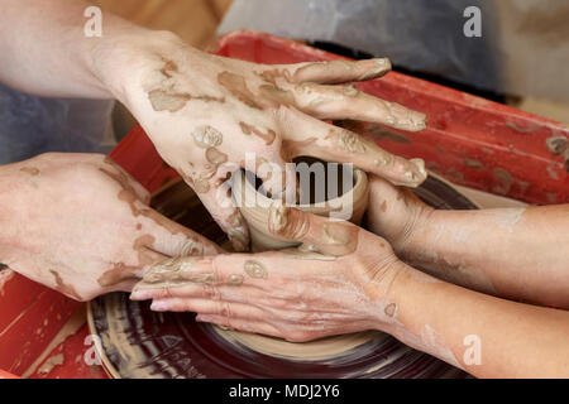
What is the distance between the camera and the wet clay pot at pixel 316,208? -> 22.3 in.
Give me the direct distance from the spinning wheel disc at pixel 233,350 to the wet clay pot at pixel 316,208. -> 4.5 in.
